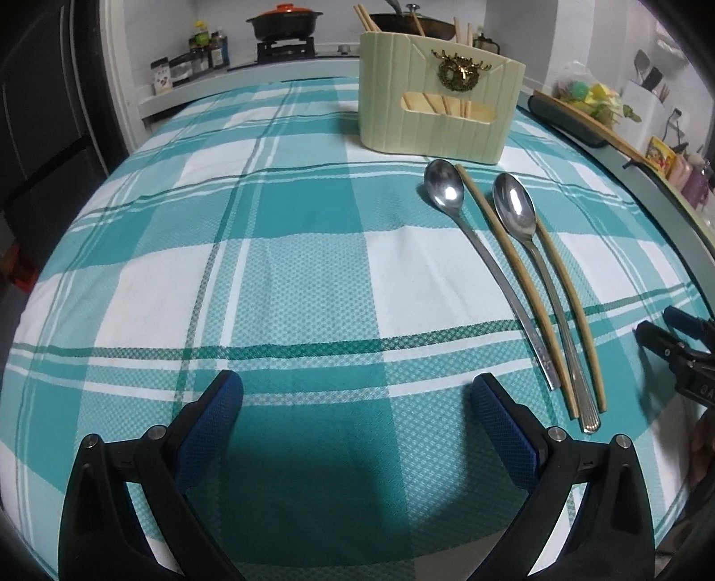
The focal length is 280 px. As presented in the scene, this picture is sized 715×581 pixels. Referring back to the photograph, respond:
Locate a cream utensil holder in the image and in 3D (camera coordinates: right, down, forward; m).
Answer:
(438, 112), at (0.076, -0.168, 0.204)

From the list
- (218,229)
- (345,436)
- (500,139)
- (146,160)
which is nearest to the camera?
(345,436)

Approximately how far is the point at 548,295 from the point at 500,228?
59mm

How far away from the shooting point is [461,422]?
10.0 cm

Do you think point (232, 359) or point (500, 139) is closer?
point (232, 359)

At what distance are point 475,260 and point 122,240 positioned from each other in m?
0.269

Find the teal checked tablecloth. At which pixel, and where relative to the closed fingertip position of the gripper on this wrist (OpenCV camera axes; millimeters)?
[291, 291], offset (-33, -37, 9)

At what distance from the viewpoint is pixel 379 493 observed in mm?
83

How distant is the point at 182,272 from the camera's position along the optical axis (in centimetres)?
14.5

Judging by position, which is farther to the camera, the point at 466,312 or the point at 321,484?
the point at 466,312

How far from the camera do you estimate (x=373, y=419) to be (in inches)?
4.01

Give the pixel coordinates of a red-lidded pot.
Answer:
(286,20)

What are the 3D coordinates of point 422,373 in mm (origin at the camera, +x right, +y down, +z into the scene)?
(29, 34, 114)

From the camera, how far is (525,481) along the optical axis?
0.056 meters

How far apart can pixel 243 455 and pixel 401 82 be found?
0.275m

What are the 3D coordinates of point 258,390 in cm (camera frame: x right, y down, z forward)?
(-4.1, 4.0, 10.7)

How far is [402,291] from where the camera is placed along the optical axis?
14.1 centimetres

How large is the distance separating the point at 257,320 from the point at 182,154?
27.8 centimetres

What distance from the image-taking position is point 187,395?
102 millimetres

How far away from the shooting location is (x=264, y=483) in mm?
83
